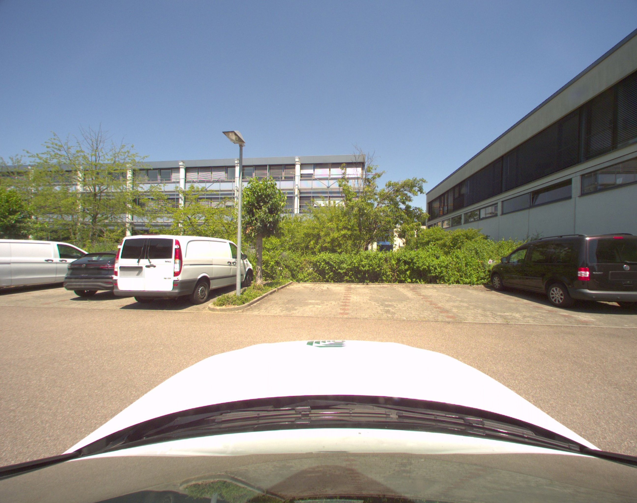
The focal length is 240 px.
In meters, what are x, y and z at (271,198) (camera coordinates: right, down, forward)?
(-1.76, -1.74, 8.13)

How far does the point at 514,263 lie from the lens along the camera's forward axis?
26.1ft

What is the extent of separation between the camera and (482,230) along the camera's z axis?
19.1m

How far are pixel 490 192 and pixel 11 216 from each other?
88.4ft

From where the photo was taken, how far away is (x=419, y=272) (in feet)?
34.7

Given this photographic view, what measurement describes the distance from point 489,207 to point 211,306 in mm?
22830

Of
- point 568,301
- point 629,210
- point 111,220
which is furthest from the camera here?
point 111,220

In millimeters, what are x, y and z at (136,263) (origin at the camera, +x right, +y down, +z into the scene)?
(-4577, 318, 5861)

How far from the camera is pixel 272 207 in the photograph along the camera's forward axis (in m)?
8.12

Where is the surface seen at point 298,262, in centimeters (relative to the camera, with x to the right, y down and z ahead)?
(-114, 56, 1116)

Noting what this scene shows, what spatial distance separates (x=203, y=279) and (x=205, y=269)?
0.33 meters

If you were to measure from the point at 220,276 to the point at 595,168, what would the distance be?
51.2 ft

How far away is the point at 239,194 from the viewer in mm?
6626

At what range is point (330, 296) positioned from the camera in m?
7.60

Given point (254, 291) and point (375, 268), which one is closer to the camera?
point (254, 291)

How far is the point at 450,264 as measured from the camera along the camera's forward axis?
1034cm

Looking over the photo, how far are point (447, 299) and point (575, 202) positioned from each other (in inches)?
377

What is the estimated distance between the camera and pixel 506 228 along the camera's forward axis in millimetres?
15968

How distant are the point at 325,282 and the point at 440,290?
4735 millimetres

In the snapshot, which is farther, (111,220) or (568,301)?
(111,220)

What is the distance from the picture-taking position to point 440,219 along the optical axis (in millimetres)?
28590

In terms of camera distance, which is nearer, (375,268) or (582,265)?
(582,265)

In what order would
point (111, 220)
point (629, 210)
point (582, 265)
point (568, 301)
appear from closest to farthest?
point (582, 265) < point (568, 301) < point (629, 210) < point (111, 220)
